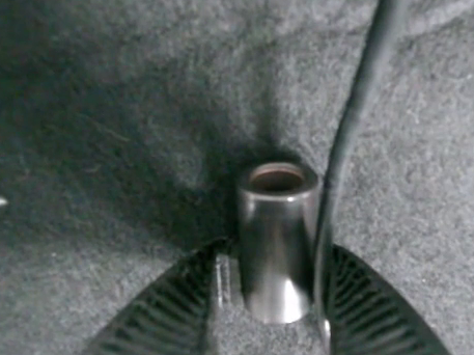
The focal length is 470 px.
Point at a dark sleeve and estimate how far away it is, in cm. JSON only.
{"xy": [278, 236], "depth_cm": 11.5}
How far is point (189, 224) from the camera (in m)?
0.155
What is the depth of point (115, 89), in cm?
13.6
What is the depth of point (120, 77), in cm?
13.5
